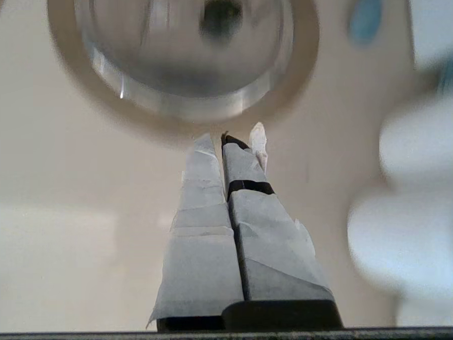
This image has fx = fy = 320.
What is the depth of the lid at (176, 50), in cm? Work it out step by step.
Physical size ≈ 23.6 cm
Edge pixels: (86, 50), (292, 50)
Apparent size = 292 − 86 = 206 px
Depth = focal length × physical size ÷ apparent size = 320 × 23.6 ÷ 206 = 36.7 cm
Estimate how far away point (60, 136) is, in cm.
32.7
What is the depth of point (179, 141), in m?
0.35
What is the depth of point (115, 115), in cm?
34.2
